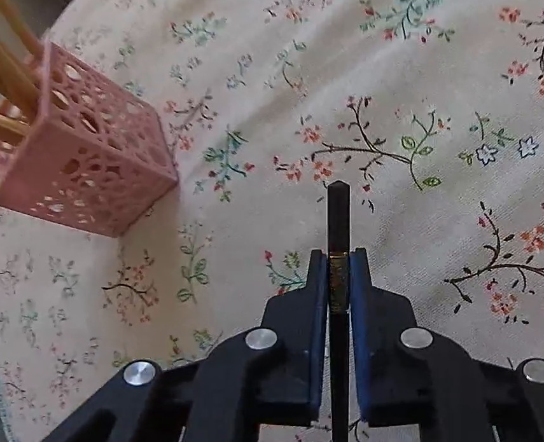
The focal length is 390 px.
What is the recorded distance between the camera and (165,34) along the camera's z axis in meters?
0.275

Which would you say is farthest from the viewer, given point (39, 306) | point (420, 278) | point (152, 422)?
point (39, 306)

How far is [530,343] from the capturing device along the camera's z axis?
0.123 metres

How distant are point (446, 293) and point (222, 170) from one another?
5.26 inches

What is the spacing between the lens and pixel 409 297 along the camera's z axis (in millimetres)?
152

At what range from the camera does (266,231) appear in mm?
193

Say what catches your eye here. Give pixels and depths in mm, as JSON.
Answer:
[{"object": "floral-clothed desk", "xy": [473, 33], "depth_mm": 155}]

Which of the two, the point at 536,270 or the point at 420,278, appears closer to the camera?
the point at 536,270

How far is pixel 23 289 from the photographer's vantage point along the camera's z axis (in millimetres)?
322

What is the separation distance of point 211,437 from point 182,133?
0.211 meters

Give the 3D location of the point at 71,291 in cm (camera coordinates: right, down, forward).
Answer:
(-15.6, 5.8, 27.3)

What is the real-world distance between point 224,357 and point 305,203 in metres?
0.115

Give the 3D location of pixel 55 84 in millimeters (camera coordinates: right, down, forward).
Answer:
(-113, -63, 168)

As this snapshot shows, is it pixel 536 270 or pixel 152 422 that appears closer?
pixel 152 422

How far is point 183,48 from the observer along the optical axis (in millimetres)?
262

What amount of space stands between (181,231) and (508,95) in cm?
18.4

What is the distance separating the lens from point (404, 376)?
7.2 cm

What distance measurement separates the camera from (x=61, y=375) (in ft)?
0.873
